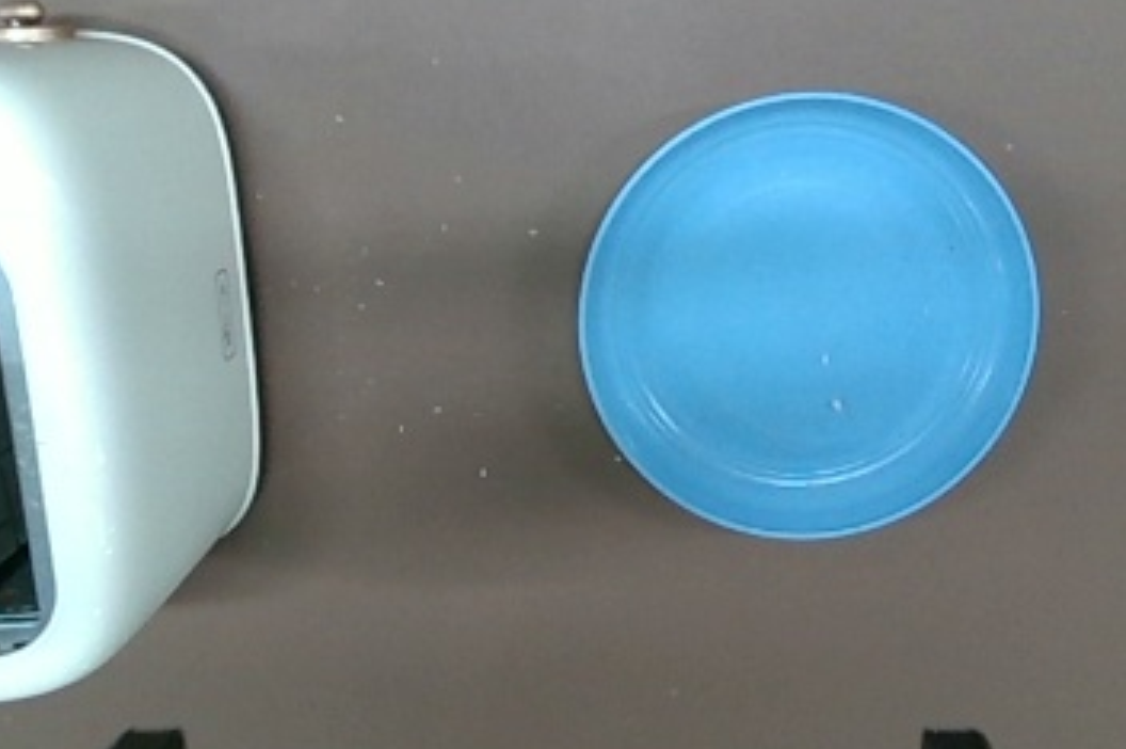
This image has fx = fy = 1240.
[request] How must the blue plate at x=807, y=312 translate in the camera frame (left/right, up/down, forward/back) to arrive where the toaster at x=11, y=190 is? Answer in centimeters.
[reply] 27.2 cm left, 4.2 cm up and 16.3 cm back
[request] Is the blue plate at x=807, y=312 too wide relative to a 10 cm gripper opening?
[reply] yes
